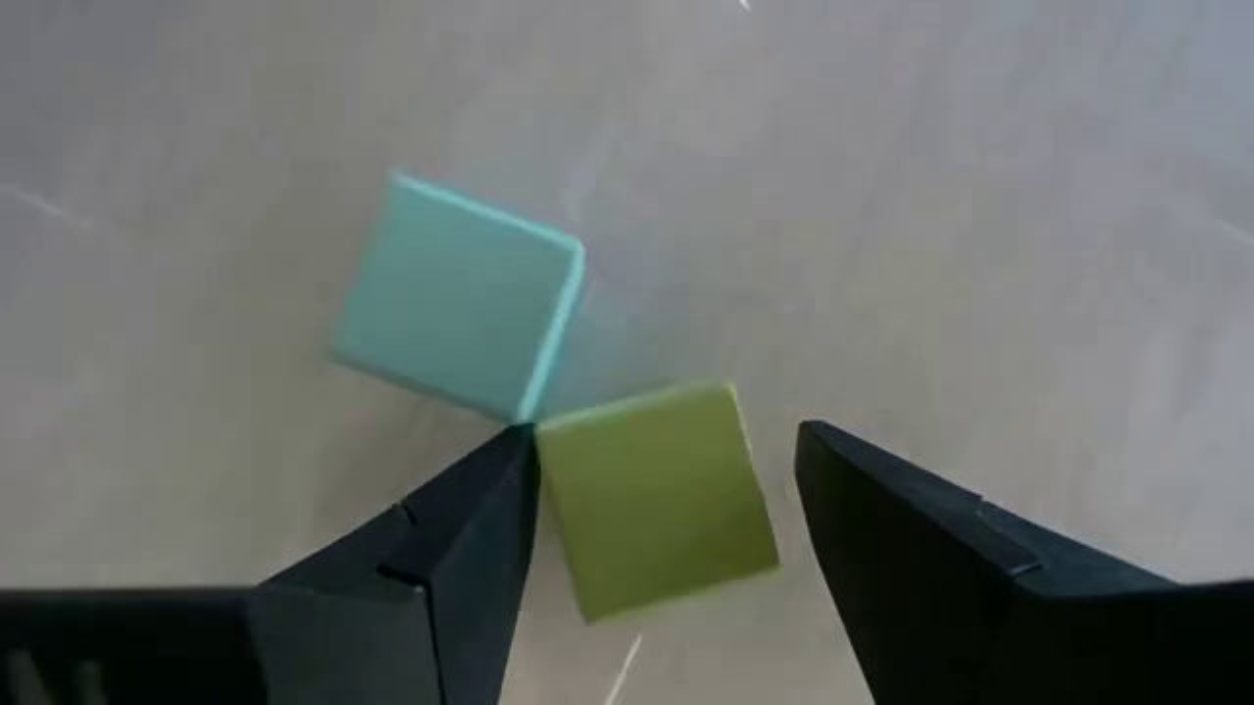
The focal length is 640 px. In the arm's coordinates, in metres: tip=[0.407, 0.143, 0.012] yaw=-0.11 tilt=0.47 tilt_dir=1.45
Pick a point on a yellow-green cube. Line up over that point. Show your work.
Yellow-green cube: at (657, 498)
Spot straight below the gripper: (685, 454)
Error right in the picture ≈ -0.005 m
Error up in the picture ≈ -0.007 m
Picture right, in the arm's axes = (cos(yaw), sin(yaw)) = (cos(-0.11), sin(-0.11)) = (0.994, -0.110)
Picture up, in the arm's axes = (-sin(yaw), cos(yaw)) = (0.110, 0.994)
Move = error right × picture right + error up × picture up = -0.005 × (0.994, -0.110) + (-0.007) × (0.110, 0.994) = (-0.006, -0.006) m
Target = tip + move = (0.407, 0.143) + (-0.006, -0.006) = (0.401, 0.137) m
Distance to move = √((-0.006)² + (-0.006)²) = 0.008 m
Lined up to begin with (within 0.02 m)? 0.008 < 0.02, so yes
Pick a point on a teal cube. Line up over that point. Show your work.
Teal cube: at (461, 294)
Spot straight below the gripper: (685, 454)
Error right in the picture ≈ -0.036 m
Error up in the picture ≈ 0.024 m
Picture right, in the arm's axes = (cos(yaw), sin(yaw)) = (cos(-0.11), sin(-0.11)) = (0.994, -0.110)
Picture up, in the arm's axes = (-sin(yaw), cos(yaw)) = (0.110, 0.994)
Move = error right × picture right + error up × picture up = -0.036 × (0.994, -0.110) + 0.024 × (0.110, 0.994) = (-0.033, 0.028) m
Target = tip + move = (0.407, 0.143) + (-0.033, 0.028) = (0.374, 0.171) m
Distance to move = √((-0.033)² + 0.028²) = 0.043 m
Lined up to begin with (within 0.02 m)? 0.043 ≥ 0.02, so no
